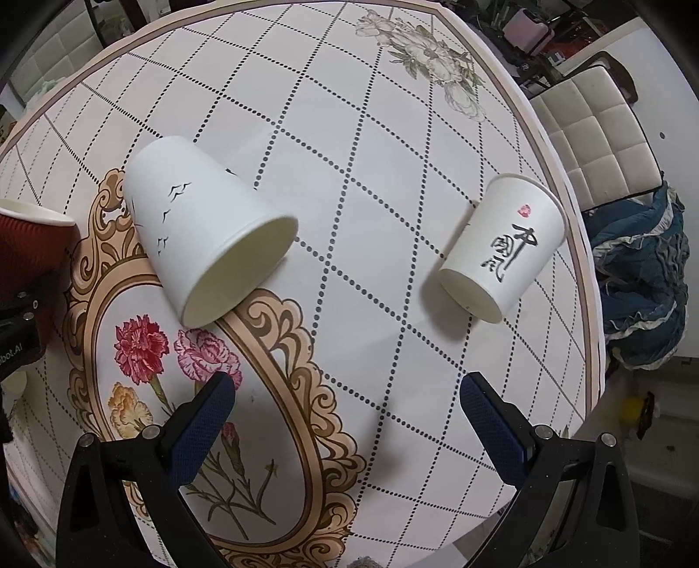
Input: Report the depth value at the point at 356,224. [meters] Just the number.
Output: 0.173
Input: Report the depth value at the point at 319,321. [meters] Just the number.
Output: 0.166
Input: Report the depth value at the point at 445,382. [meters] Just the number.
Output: 0.186
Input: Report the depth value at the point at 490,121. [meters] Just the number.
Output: 0.211
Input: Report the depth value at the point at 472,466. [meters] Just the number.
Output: 0.194
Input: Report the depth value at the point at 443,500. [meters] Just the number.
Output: 0.187
